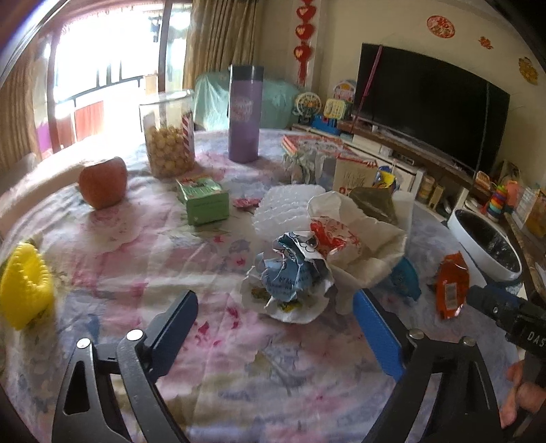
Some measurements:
[INFO] the point at (193, 228) depth (from camera): 229 mm
[INFO] distance from camera to the point at (315, 354): 133 mm
[INFO] farther from camera (the point at (423, 215) vs the point at (267, 331)): The point at (423, 215)
[INFO] dist the point at (368, 131) to the point at (384, 161): 259 mm
[INFO] the point at (384, 161) depth value: 1244 mm
[INFO] which farther the point at (216, 381) or the point at (368, 131): The point at (368, 131)
[INFO] Distance (the point at (267, 331), the point at (423, 215)): 326 mm
